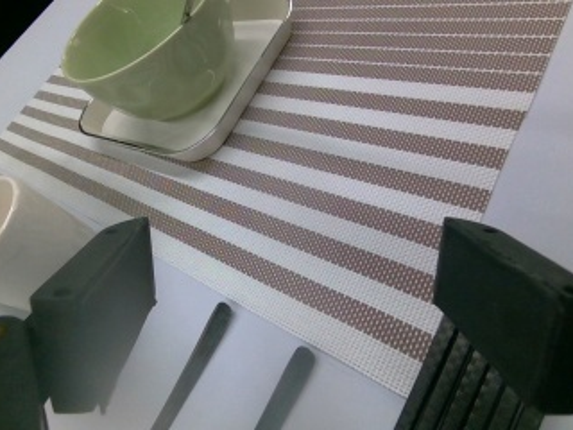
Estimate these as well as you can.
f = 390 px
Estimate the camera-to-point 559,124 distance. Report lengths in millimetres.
about 178mm
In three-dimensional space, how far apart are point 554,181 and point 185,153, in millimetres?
about 186mm
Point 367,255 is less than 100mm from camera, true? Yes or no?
no
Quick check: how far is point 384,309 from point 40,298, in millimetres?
about 133mm
